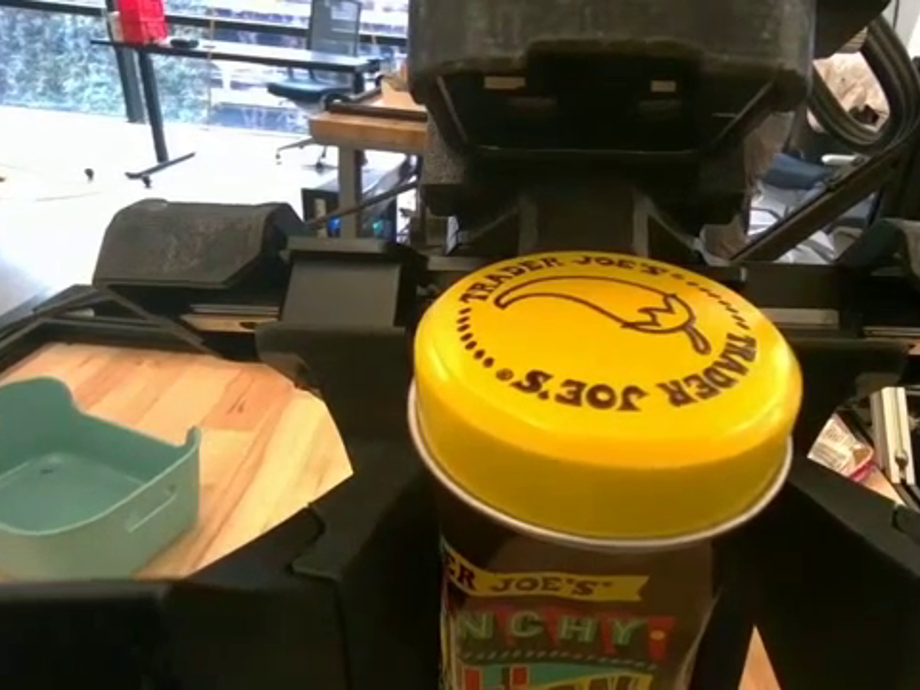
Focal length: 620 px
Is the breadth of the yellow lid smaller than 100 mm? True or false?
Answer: True
